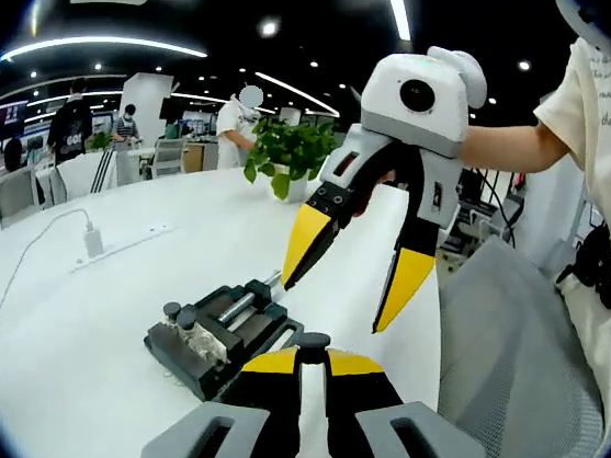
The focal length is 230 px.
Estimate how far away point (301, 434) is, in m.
0.156
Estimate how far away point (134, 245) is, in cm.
37.7
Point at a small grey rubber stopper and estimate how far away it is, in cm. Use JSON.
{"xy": [313, 340], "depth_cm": 11.7}
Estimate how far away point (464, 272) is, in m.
0.368
